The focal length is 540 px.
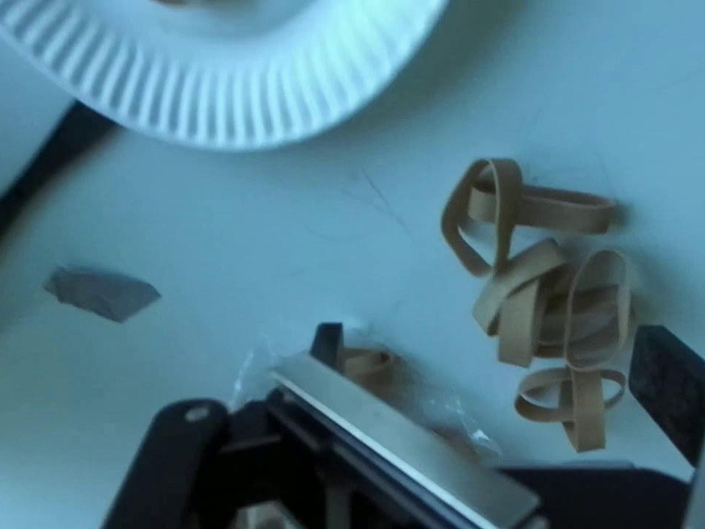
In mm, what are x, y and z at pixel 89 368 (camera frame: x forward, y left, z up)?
(385, 180, -72)

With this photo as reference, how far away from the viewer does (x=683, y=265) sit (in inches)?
8.97

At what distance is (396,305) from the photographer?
284 millimetres

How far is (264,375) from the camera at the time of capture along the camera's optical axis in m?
0.34

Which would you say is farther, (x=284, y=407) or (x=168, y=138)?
(x=168, y=138)

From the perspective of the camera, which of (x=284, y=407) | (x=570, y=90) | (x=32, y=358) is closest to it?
(x=284, y=407)

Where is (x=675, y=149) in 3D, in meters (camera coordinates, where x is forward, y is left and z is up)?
(0.203, -0.126, 0.045)

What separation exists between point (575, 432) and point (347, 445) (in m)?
0.22

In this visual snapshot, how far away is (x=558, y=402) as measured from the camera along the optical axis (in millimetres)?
285

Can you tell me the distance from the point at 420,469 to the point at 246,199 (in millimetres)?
214

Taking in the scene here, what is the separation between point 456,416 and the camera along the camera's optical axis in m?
0.32

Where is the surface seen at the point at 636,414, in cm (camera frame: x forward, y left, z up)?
(27.9, -15.2, -8.0)

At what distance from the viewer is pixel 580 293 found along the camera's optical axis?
24.2cm

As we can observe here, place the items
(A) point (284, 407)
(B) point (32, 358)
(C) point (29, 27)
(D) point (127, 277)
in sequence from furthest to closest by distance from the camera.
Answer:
(B) point (32, 358) → (D) point (127, 277) → (C) point (29, 27) → (A) point (284, 407)

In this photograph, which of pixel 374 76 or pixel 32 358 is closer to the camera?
pixel 374 76

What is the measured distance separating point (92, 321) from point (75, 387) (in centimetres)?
7.4

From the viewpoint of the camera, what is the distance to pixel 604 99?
7.92 inches

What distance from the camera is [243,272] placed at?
303mm

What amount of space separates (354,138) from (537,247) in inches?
3.71

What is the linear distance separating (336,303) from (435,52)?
14.1 cm

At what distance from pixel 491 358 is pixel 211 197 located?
0.557 ft

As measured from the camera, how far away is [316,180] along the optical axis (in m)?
0.26

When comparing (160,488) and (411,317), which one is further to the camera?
(411,317)
